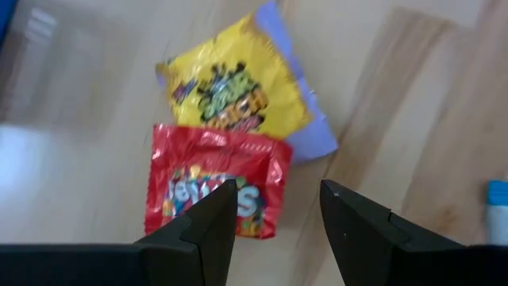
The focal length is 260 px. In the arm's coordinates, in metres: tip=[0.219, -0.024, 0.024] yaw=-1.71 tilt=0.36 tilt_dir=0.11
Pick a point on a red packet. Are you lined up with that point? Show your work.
Red packet: pixel (199, 187)
Spot straight below the gripper: (280, 184)
Gap right in the image ≈ -0.041 m
Gap up in the image ≈ -0.002 m
Image right, in the arm's axes = (cos(yaw), sin(yaw)) = (cos(-1.71), sin(-1.71)) = (-0.139, -0.990)
Image up, in the arm's axes = (-sin(yaw), cos(yaw)) = (0.990, -0.139)
Move = gap right · image right + gap up · image up = -0.041 · (-0.139, -0.990) + (-0.002) · (0.990, -0.139) = (0.004, 0.041) m
Target = tip + move = (0.219, -0.024) + (0.004, 0.041) = (0.223, 0.017) m
Length of the move = √(0.004² + 0.041²) = 0.041 m
Lined up (within 0.02 m)? 0.041 ≥ 0.02, so no
